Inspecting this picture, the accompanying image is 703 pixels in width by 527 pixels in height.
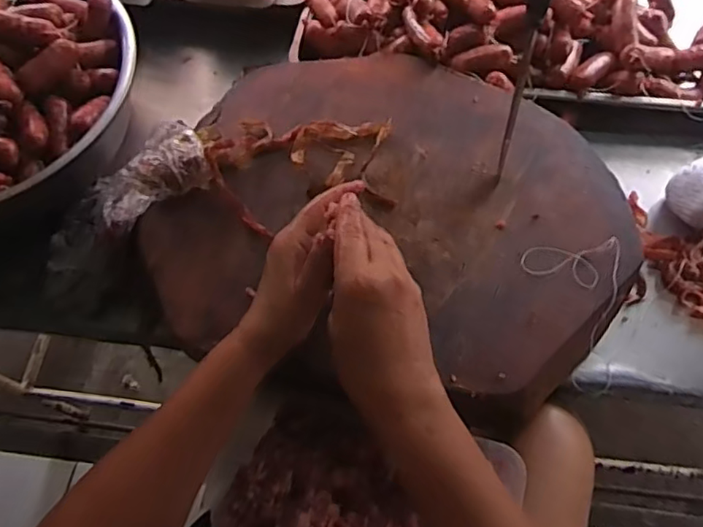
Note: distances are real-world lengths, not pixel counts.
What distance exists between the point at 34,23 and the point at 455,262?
1.656 feet

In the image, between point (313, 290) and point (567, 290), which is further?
point (567, 290)

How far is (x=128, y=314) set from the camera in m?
0.622

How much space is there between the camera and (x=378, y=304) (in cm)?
36.8

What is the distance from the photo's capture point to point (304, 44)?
2.456 feet

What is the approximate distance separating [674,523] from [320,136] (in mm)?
1053

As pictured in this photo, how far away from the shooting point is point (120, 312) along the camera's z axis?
626mm

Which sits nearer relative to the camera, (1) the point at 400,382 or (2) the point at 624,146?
(1) the point at 400,382

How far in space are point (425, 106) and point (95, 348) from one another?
1.070 m

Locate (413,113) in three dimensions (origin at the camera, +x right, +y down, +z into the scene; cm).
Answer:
(6.7, -16.1, 61.6)

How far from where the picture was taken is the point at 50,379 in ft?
4.259

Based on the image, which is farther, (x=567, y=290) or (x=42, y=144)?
(x=42, y=144)

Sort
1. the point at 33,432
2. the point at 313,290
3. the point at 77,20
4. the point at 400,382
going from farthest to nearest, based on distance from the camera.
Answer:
the point at 33,432
the point at 77,20
the point at 313,290
the point at 400,382

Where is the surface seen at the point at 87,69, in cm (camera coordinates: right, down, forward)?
(-29.2, -21.5, 64.0)

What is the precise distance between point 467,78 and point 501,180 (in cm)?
14.0

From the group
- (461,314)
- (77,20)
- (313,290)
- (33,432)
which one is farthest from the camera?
(33,432)

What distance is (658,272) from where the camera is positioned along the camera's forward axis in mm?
616

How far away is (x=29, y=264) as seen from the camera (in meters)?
0.685

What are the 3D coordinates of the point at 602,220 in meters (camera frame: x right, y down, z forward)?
(0.239, -0.041, 0.544)

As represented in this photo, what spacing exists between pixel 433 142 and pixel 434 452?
0.339 m

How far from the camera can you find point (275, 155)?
1.924 ft

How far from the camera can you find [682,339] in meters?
0.586

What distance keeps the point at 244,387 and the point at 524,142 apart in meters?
0.370
